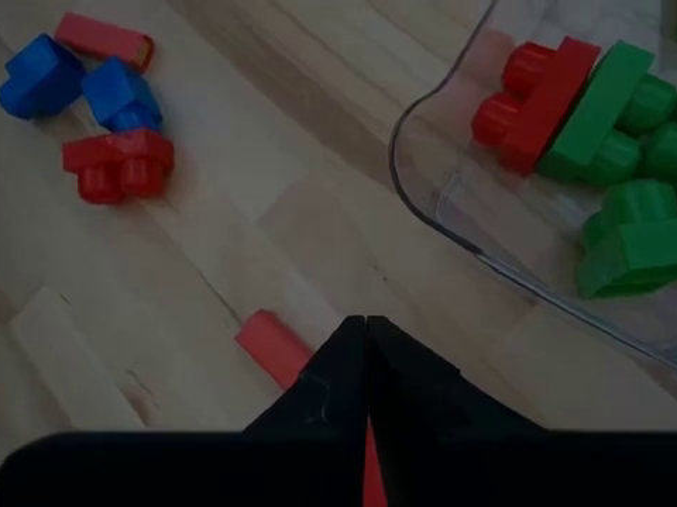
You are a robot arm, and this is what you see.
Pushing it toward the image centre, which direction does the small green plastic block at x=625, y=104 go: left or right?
Left
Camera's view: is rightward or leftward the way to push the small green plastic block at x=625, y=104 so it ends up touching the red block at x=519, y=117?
Leftward
